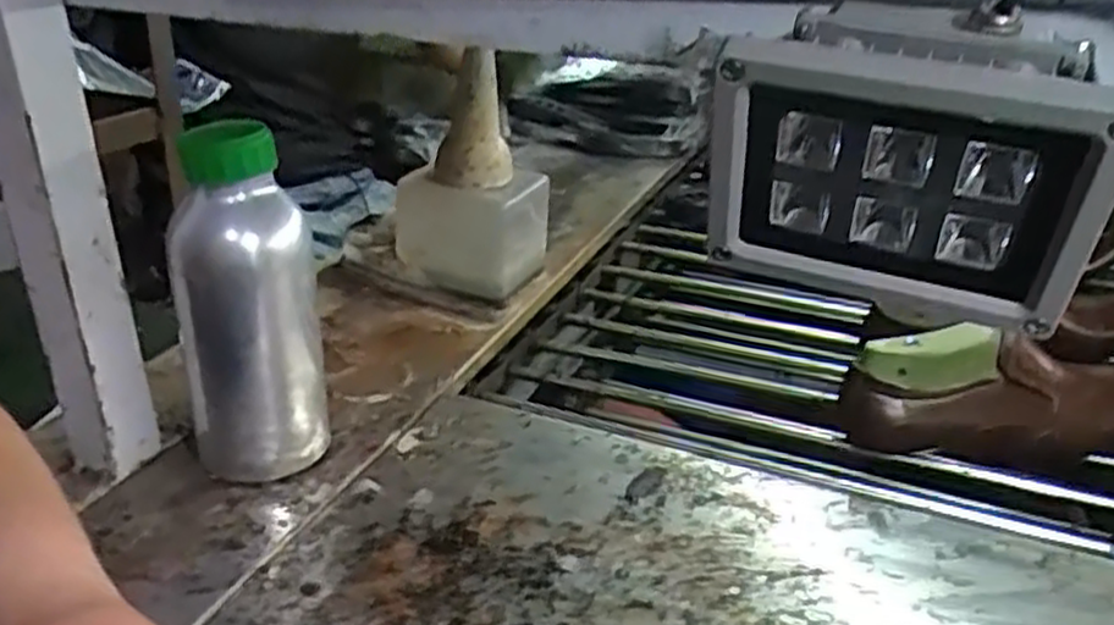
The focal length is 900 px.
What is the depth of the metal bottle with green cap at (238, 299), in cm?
57.8
